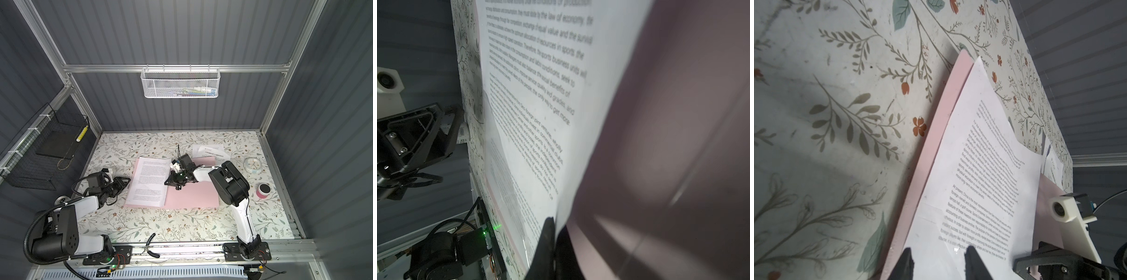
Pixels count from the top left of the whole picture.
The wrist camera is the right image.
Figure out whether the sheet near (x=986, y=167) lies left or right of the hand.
right

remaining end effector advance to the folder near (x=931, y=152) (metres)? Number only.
0.080

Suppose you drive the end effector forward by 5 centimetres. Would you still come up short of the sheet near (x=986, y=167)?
yes

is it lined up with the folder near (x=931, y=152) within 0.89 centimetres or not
no

